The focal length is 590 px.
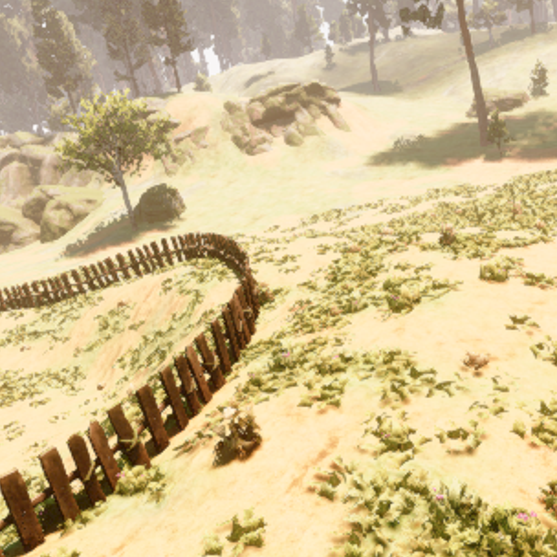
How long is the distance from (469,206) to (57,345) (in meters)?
20.9

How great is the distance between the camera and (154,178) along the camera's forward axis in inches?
2288

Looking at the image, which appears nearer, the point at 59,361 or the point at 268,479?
the point at 268,479

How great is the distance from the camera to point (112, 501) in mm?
9789

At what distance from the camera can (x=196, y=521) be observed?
8373 millimetres

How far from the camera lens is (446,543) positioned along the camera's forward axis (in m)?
7.06

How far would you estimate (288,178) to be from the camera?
5002 cm

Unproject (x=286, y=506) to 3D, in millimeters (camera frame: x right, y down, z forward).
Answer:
(148, 3085, 8136)

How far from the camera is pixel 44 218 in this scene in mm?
55164

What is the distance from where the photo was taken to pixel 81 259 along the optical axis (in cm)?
4154

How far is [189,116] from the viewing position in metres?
60.3

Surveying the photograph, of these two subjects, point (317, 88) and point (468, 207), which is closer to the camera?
point (468, 207)

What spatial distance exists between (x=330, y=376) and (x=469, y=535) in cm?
407

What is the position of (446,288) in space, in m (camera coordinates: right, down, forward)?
(3.79, 0.20, 12.88)

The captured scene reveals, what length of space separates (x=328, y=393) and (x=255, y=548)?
3102 mm

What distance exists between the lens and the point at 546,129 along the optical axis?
158 feet

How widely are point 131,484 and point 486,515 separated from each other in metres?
5.54

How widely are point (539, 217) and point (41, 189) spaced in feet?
161

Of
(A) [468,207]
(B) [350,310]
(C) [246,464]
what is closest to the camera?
(C) [246,464]

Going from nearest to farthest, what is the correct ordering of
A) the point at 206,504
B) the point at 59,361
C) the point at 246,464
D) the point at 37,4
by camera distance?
1. the point at 206,504
2. the point at 246,464
3. the point at 59,361
4. the point at 37,4

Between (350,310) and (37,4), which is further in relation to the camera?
(37,4)

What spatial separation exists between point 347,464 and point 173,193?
135ft

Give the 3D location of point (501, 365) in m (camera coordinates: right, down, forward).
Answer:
(4.04, 1.55, 10.35)
